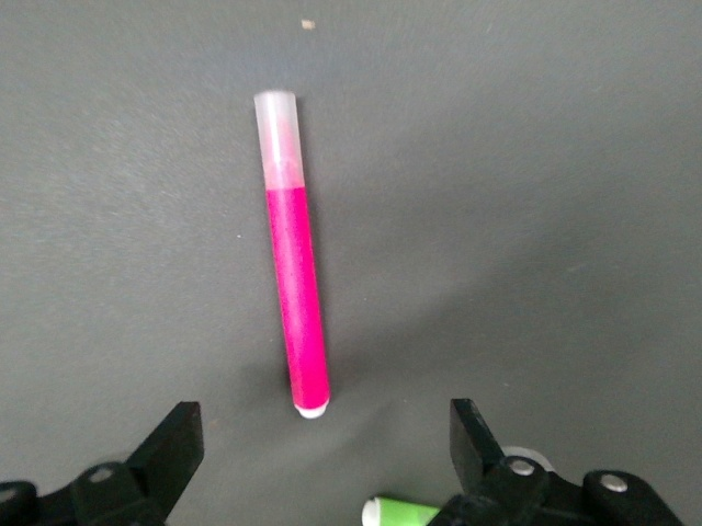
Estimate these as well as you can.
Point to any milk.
No milk in view, so I can't say.
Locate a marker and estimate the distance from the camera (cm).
x=296, y=294, 17.1 cm
